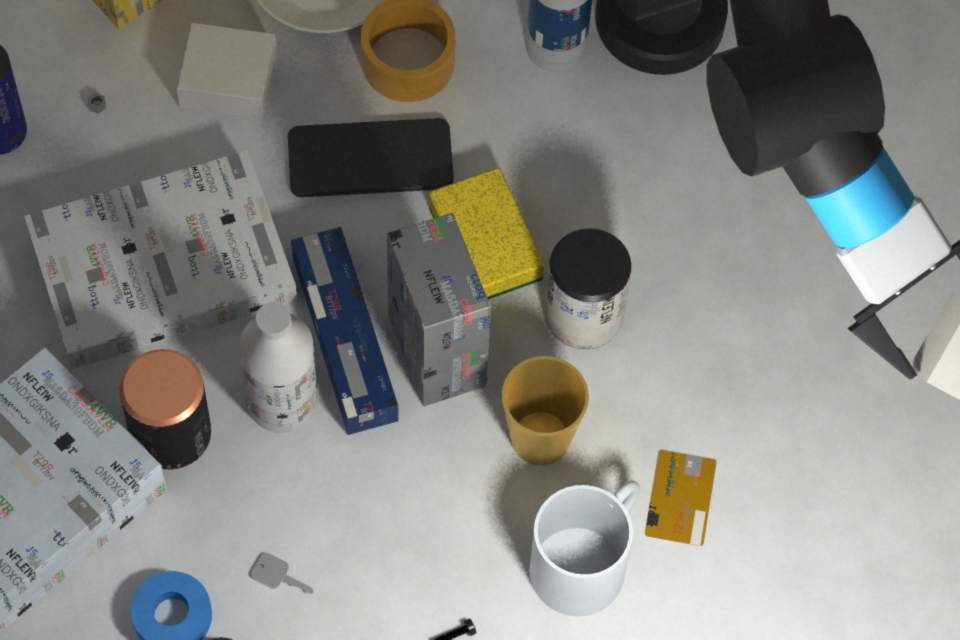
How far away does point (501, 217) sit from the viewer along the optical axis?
2.549m

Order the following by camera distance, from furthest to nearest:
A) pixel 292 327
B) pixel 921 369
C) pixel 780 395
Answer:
pixel 780 395
pixel 292 327
pixel 921 369

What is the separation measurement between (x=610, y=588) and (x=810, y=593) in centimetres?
19.0

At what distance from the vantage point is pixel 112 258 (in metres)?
2.519

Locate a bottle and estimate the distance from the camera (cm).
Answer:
[279, 369], 236.7 cm

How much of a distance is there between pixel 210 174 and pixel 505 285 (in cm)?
29.8

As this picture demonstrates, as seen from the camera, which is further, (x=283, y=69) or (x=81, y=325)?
(x=283, y=69)

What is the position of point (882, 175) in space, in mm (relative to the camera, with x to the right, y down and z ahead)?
(310, -111, 2091)

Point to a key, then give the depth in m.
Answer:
(275,573), 2.425 m

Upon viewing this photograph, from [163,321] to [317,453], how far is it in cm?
18.7

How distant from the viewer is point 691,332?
2538 millimetres

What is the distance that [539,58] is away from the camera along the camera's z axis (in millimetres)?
2641

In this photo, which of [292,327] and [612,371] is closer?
[292,327]

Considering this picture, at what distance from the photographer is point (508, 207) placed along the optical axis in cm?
255.4

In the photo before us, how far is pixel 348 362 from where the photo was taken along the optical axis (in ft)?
8.126

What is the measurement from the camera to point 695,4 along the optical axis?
2606mm

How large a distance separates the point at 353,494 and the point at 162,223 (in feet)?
1.038

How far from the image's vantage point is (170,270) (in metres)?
2.515

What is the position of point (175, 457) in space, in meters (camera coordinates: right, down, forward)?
(-0.274, 0.124, 2.439)
